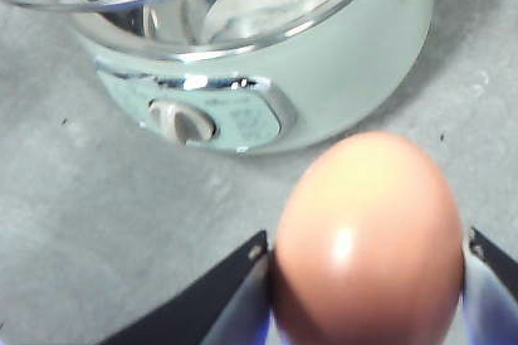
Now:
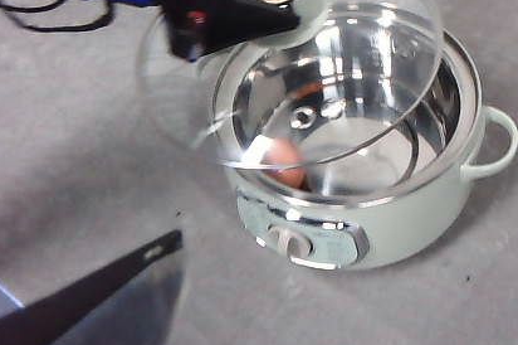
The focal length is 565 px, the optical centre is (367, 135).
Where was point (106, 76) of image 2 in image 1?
out of view
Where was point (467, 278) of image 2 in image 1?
[440, 138]
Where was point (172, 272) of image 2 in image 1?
on the gripper
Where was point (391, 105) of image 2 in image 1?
out of view
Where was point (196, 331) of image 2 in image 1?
[102, 260]
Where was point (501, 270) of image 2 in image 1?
[483, 118]
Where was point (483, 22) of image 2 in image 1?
out of view
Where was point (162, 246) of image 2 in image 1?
on the gripper
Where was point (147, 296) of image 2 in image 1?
on the gripper
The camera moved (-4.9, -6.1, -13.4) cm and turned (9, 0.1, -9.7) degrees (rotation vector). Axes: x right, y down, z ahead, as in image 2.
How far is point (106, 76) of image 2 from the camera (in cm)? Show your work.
Match in image 1: out of view, so can't triangulate
Depth by eye: about 71.2 cm
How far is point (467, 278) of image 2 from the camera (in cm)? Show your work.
Match in image 1: (440, 138)
Lens distortion: small
Corrected for the turn = (440, 138) rotated by (-9, -0.1, 9.7) degrees = (431, 240)
Disparity in y = 240 - 278 = -38 px
Pixels from centre = 240 - 135 = 105 px
Depth = (focal length * move down - pixels from centre * move ahead) / disparity = (565 * (-6.1) - 105 * (-13.4)) / (-38) = (-3446.5 - (-1407)) / (-38) = -2039.5 / (-38) = 53.7 cm
